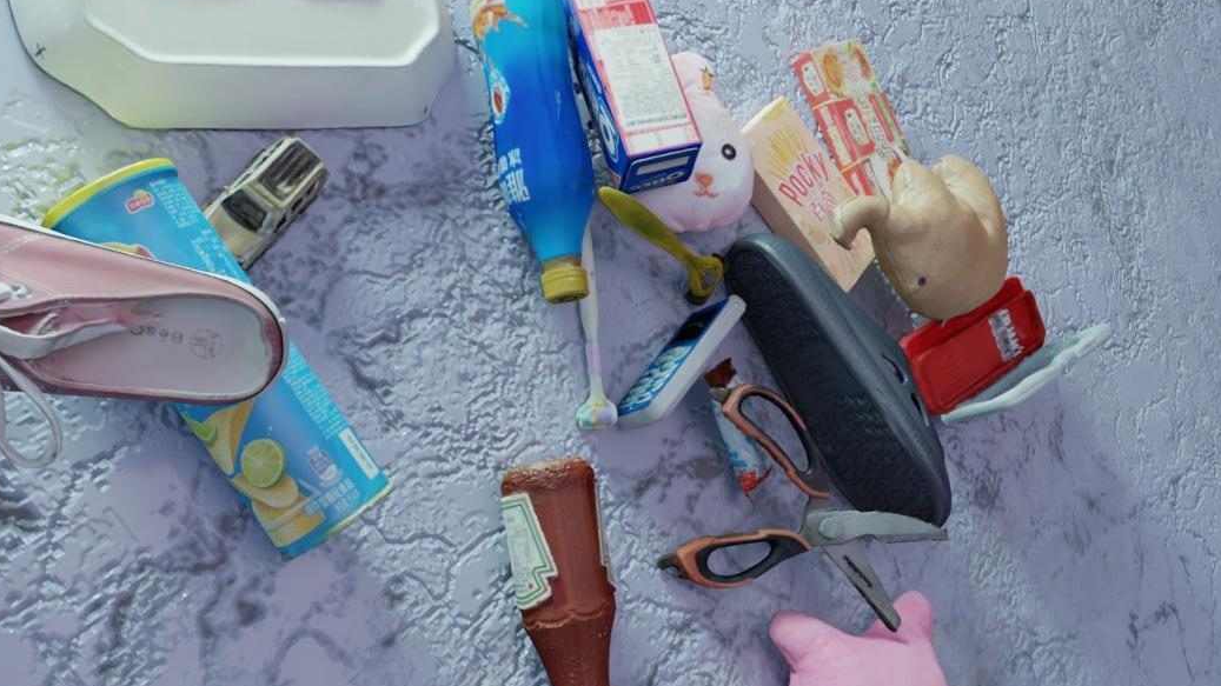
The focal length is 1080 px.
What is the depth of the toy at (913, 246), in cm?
91.5
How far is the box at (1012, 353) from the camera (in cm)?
96.2
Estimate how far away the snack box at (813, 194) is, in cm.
90.3
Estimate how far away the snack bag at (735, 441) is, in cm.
78.4
